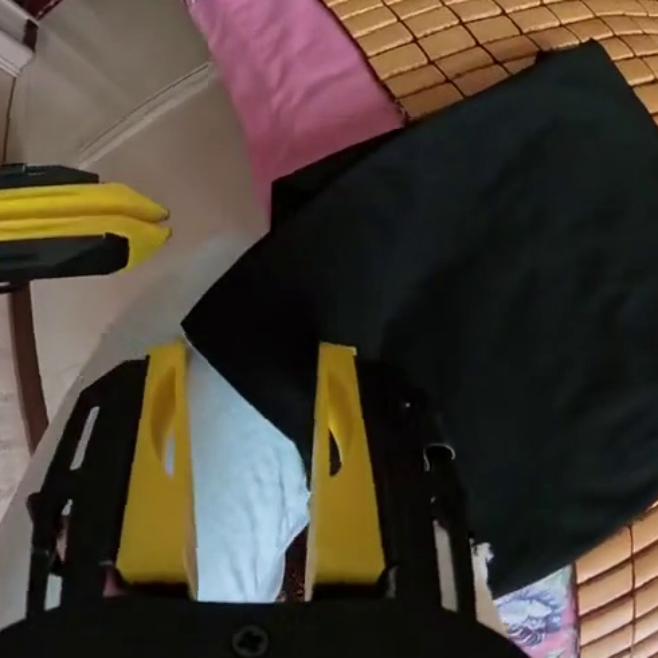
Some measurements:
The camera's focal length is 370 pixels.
From this vantage point, how far off is the spot at pixel (169, 635)? No need to be exact.
4 cm

From this vantage point, how far off is the spot at pixel (151, 633)? No need to be exact.
4 cm

From this vantage point, how far off is the spot at pixel (455, 623)? No need to be exact.
5 cm

From this vantage point, how far off is the spot at pixel (317, 654)? No need to be exact.
4 cm

